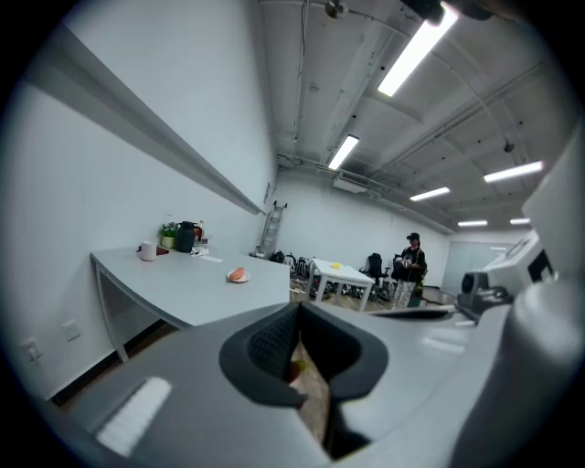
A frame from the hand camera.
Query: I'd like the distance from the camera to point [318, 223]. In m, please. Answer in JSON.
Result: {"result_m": 3.94}
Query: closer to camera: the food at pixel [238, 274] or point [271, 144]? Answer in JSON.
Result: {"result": "food at pixel [238, 274]"}
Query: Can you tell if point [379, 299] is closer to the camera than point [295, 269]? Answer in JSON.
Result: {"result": true}
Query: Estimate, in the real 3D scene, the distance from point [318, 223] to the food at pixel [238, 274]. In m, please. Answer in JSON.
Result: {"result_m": 3.46}
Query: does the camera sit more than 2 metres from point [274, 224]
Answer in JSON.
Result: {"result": true}
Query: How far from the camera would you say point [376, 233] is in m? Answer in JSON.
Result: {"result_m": 4.06}
